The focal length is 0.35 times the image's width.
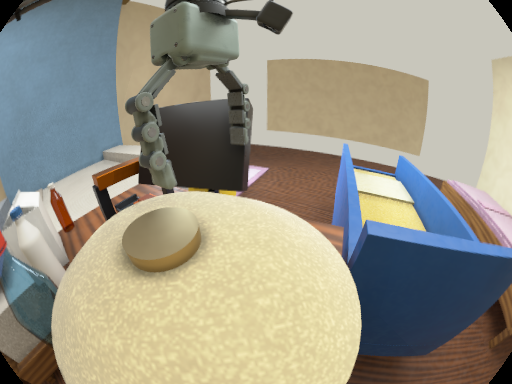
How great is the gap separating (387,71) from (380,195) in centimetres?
644.2

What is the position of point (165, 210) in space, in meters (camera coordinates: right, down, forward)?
(-0.050, 0.010, 0.091)

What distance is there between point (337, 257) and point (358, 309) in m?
0.038

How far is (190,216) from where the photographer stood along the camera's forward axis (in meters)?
0.087

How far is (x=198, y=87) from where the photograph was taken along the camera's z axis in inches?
118.36

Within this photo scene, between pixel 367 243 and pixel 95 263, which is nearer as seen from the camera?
pixel 95 263

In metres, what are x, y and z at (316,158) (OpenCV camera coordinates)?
(1.281, -0.710, 3.660)

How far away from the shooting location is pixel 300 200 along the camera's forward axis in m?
2.104

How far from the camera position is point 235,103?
0.698ft

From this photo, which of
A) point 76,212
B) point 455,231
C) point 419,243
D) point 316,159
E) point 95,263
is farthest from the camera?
point 316,159

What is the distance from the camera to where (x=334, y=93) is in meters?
5.508

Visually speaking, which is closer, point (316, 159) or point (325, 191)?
point (325, 191)

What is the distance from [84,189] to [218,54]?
1.389 m

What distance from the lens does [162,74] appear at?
0.359ft

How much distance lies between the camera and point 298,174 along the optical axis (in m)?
2.836

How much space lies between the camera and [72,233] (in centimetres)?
38.3

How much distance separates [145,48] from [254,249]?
10.352ft

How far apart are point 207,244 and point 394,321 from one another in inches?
24.75

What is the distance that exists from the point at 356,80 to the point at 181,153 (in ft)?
23.322

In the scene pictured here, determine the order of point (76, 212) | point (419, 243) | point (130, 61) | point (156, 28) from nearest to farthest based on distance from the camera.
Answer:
point (156, 28) < point (419, 243) < point (76, 212) < point (130, 61)

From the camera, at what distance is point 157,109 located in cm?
11.3

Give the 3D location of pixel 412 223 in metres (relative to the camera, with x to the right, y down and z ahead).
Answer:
(1.010, 0.203, 0.854)

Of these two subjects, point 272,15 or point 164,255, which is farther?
point 272,15
